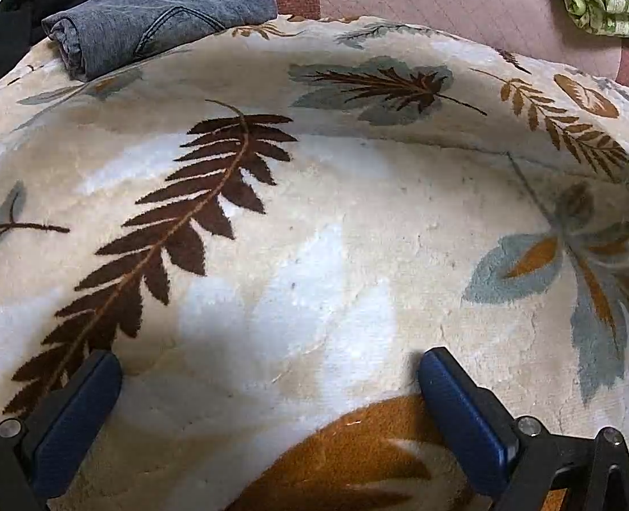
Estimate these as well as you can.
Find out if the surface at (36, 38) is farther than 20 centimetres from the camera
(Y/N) Y
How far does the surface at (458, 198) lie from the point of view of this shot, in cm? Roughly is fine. ~17 centimetres
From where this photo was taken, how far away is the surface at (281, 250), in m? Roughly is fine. ~0.14 metres
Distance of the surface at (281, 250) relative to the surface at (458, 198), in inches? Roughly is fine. ~4 inches
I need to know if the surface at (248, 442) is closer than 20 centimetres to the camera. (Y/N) Y
